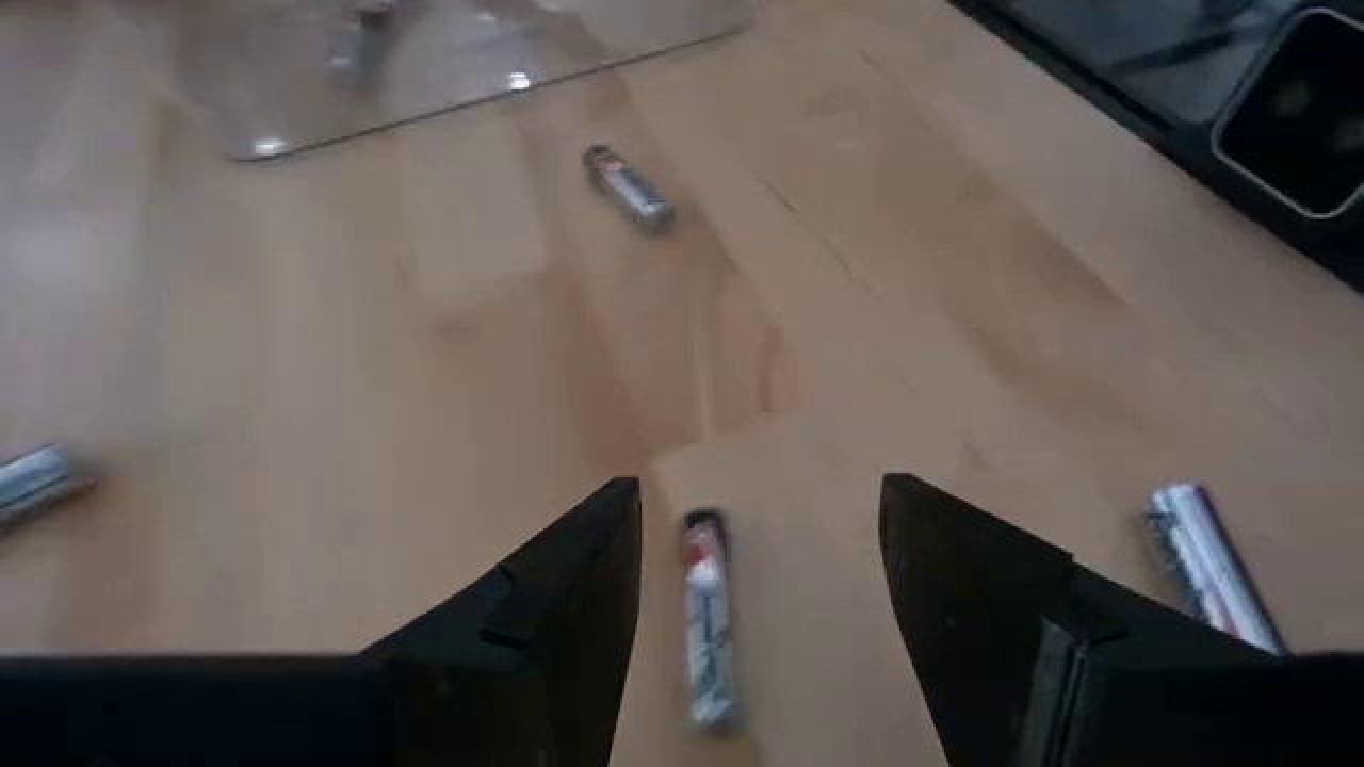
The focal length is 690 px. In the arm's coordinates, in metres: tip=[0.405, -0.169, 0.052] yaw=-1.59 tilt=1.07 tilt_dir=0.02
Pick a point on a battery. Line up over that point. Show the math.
Battery: pixel (704, 625)
Spot straight below the gripper: (749, 626)
Error right in the picture ≈ -0.009 m
Error up in the picture ≈ -0.001 m
Picture right, in the arm's axes = (cos(yaw), sin(yaw)) = (cos(-1.59), sin(-1.59)) = (-0.019, -1.000)
Picture up, in the arm's axes = (-sin(yaw), cos(yaw)) = (1.000, -0.019)
Move = error right · picture right + error up · picture up = -0.009 · (-0.019, -1.000) + (-0.001) · (1.000, -0.019) = (-0.001, 0.009) m
Goal = tip + move = (0.405, -0.169) + (-0.001, 0.009) = (0.404, -0.160) m
Distance to move = √((-0.001)² + 0.009²) = 0.009 m
Lined up before moving (within 0.02 m)? 0.009 < 0.02, so yes
